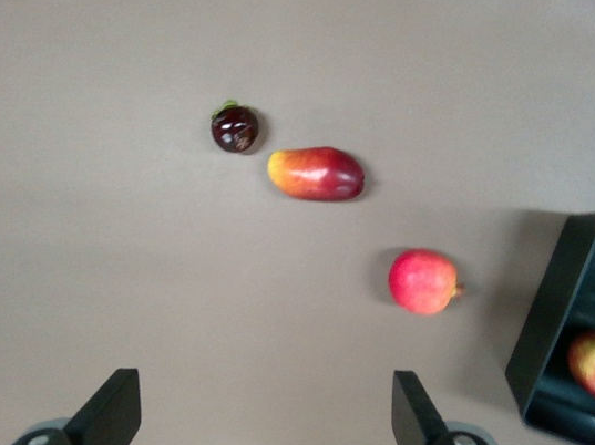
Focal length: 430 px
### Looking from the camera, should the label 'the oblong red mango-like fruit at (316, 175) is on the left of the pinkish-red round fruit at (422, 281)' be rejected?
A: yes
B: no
B: no

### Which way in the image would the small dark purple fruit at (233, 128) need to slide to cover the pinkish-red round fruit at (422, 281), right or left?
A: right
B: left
A: right

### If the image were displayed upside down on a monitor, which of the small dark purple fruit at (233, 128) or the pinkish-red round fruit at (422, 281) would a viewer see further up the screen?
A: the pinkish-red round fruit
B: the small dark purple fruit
A: the pinkish-red round fruit

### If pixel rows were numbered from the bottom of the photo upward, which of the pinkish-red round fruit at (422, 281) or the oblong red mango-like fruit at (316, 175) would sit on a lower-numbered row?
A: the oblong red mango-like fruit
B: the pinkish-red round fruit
B: the pinkish-red round fruit

